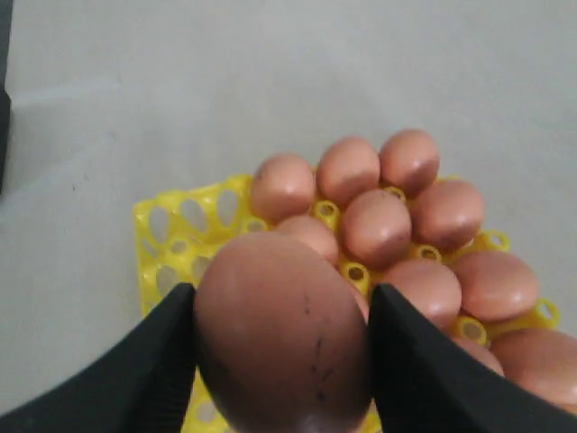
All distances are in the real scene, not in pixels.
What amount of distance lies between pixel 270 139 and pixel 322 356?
0.328m

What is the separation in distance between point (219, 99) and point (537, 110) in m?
0.318

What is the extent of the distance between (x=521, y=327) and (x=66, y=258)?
297 millimetres

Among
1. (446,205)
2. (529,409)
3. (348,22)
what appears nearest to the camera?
(529,409)

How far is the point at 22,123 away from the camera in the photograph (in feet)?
1.341

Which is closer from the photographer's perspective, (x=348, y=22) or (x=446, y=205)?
(x=446, y=205)

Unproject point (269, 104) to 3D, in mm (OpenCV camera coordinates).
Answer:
(-18, -93, 440)

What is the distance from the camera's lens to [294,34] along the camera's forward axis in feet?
1.707

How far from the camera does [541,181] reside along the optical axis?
0.389m

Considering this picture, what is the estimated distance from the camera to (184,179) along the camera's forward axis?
37.4 centimetres

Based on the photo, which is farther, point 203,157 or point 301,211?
point 203,157

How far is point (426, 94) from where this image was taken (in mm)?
459

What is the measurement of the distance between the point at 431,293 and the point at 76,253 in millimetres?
245

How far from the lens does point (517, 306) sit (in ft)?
0.774

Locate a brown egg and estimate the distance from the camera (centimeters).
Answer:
(280, 334), 9.3 centimeters

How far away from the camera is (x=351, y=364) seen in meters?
0.097

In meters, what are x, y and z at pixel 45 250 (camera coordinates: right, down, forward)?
(-0.175, 0.038, 0.325)

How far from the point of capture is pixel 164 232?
32.3 cm
